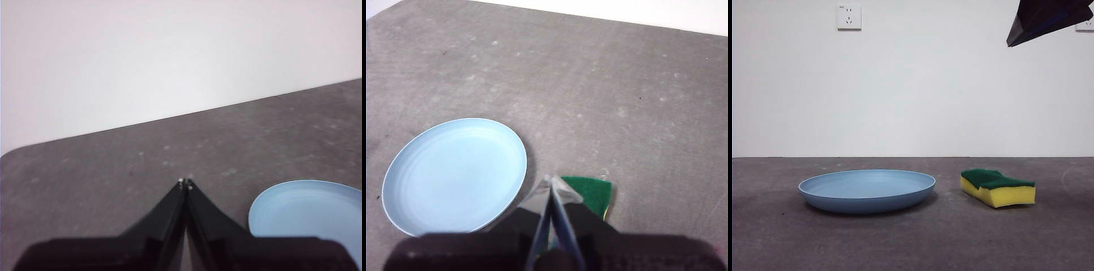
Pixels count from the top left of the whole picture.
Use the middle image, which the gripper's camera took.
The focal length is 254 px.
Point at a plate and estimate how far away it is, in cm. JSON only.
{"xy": [453, 175], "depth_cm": 37.1}
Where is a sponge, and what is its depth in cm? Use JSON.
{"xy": [591, 194], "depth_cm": 31.7}
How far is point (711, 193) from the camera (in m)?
0.345
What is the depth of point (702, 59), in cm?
54.2
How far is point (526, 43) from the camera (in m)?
0.610
